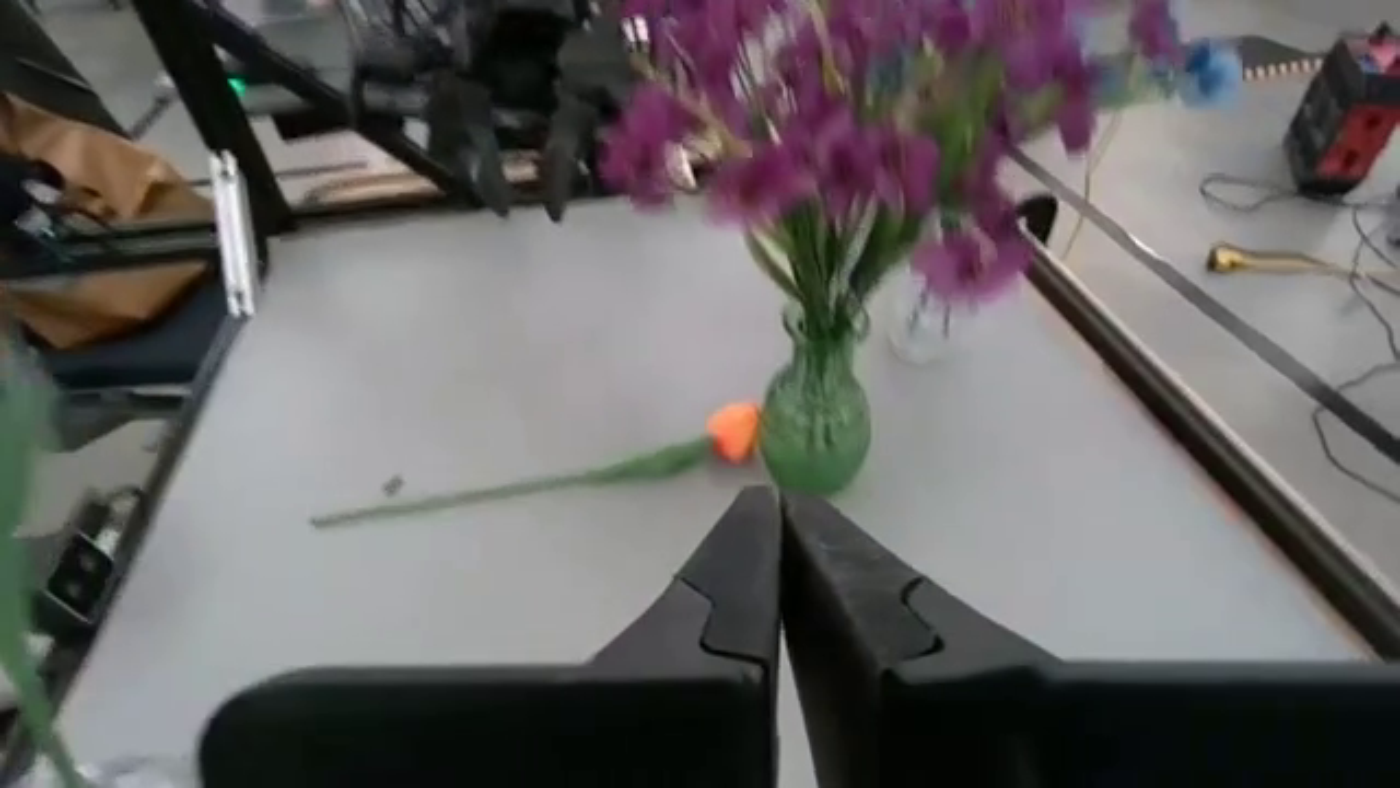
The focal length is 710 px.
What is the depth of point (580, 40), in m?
0.427
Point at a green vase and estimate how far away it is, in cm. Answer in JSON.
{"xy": [814, 427], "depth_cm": 43.3}
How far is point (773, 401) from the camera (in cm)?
44.3
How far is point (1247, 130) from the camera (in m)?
3.131
